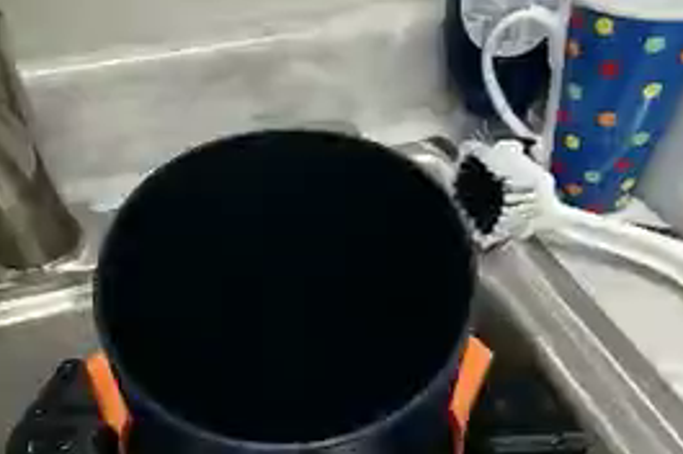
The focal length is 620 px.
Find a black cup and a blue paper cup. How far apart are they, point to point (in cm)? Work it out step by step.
Black cup: at (289, 272), depth ≈ 15.2 cm
Blue paper cup: at (643, 24), depth ≈ 32.4 cm
Difference across the image ≈ 22.0 cm
Depth difference = 32.4 - 15.2 = 17.2 cm
Total distance = √(difference across the image² + depth difference²) = √(22.0² + 17.2²) = 27.9 cm
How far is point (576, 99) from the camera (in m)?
0.372
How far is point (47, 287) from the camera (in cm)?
37.5
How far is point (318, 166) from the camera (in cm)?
13.6
